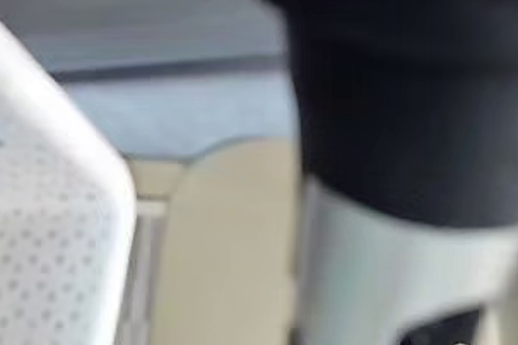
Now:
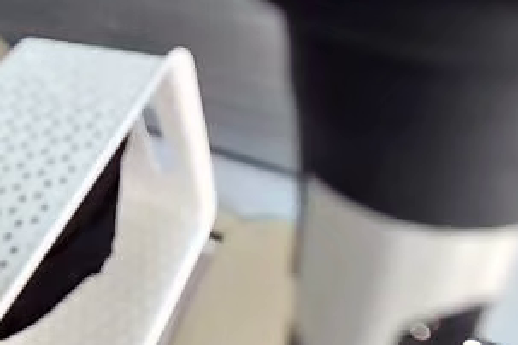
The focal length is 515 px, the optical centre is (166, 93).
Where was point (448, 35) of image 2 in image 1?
on the gripper
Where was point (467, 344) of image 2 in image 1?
on the gripper
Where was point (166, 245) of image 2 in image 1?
[68, 278]
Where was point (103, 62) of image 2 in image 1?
out of view
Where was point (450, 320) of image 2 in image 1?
on the gripper
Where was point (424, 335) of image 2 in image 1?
on the gripper
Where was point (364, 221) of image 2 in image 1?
on the gripper
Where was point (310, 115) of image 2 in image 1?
on the gripper
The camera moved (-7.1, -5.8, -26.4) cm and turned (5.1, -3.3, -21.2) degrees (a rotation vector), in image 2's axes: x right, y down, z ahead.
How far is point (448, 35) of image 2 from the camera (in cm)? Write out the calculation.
Same point in image 1: it moves with the camera, so can't triangulate
Depth by eye ≈ 5.0 cm
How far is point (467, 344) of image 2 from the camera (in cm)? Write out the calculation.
Same point in image 1: it moves with the camera, so can't triangulate
Depth by eye ≈ 6.8 cm
